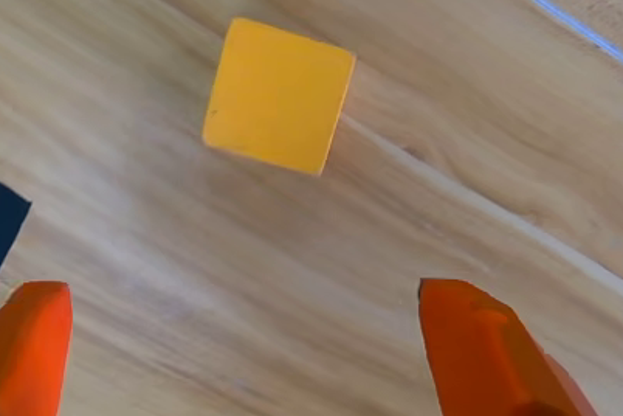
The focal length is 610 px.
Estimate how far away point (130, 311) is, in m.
0.244
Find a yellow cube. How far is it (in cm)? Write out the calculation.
Pixel: (281, 83)
Endpoints: (258, 158), (294, 34)
Size in the image = √((294 − 258)² + (158 − 34)²) = 129 px
Real size ≈ 3.7 cm
Distance = focal length × real size / size in the image = 610 × 3.7 / 129 = 17.5 cm
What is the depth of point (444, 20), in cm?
21.4
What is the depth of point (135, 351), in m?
0.249
